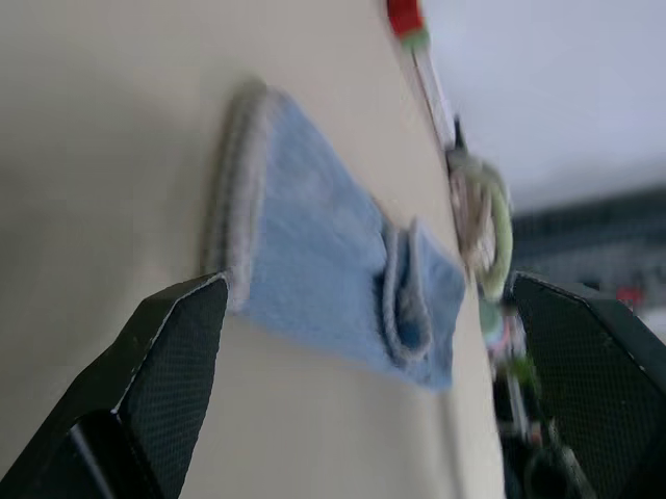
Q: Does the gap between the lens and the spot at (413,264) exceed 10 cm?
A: Yes.
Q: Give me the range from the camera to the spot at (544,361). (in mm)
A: 88 mm from the camera.
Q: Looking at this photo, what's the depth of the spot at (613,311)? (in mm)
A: I'd say 70 mm.
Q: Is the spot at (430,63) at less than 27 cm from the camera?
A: No.
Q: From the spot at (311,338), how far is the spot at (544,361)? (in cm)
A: That's roughly 10.3 cm.
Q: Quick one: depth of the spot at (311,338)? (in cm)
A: 17.4 cm or so.
